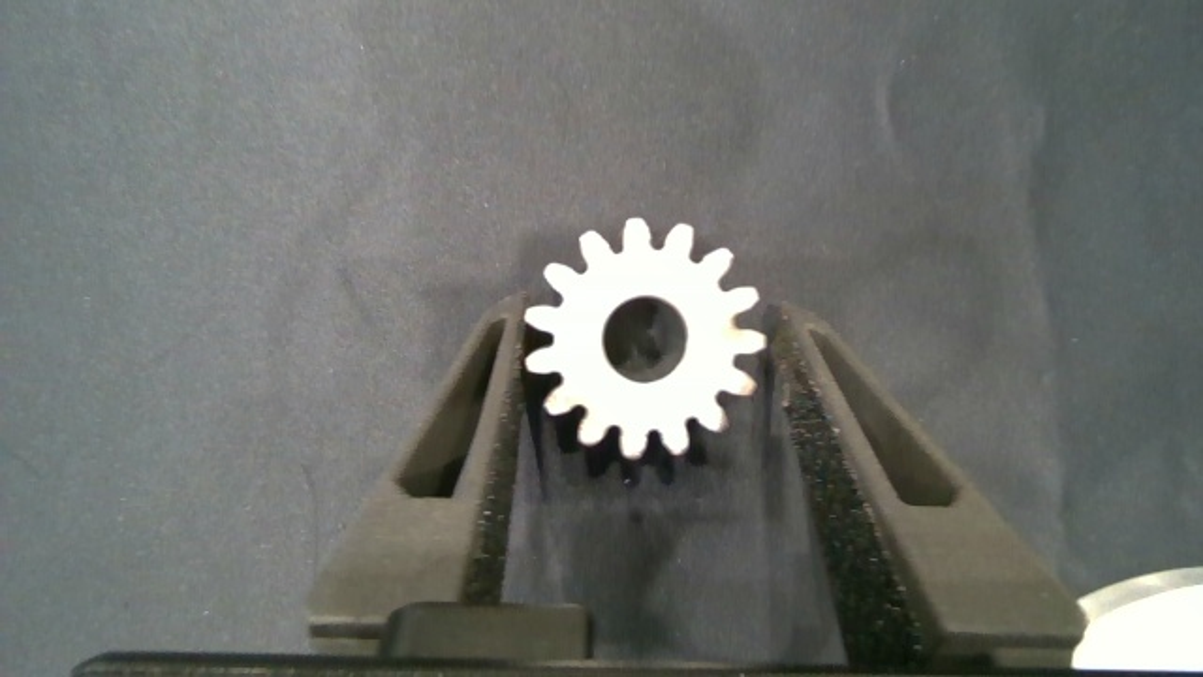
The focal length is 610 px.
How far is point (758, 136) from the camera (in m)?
0.130
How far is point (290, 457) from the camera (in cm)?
13.0
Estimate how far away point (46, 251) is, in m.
0.125
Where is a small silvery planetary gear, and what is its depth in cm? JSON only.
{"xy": [649, 339], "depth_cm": 13.0}
